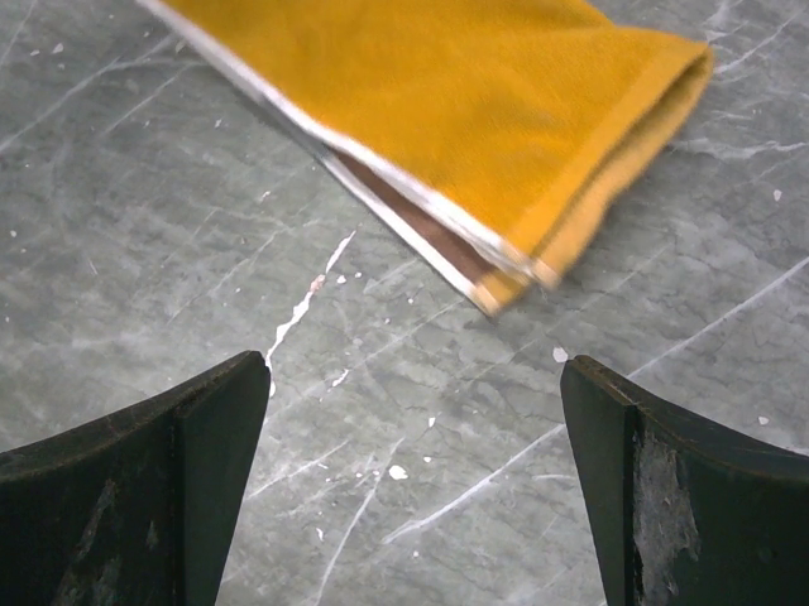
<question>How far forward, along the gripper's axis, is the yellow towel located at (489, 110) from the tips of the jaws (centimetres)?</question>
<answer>15.2 cm.</answer>
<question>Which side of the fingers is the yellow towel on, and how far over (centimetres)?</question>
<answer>3.1 cm right.</answer>
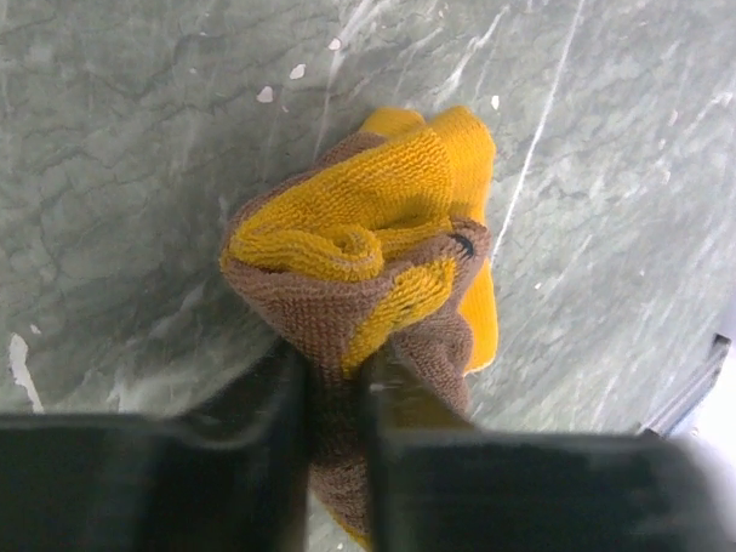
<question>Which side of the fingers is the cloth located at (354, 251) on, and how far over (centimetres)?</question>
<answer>0.4 cm right.</answer>
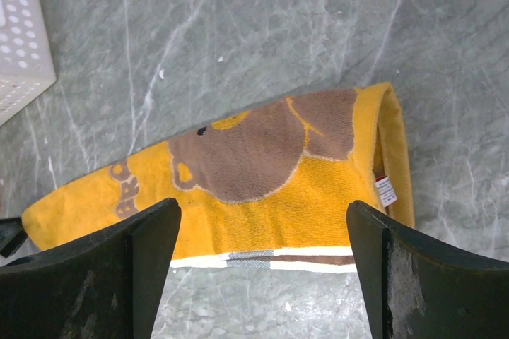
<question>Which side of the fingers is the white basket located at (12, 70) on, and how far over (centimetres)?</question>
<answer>30.7 cm left.</answer>
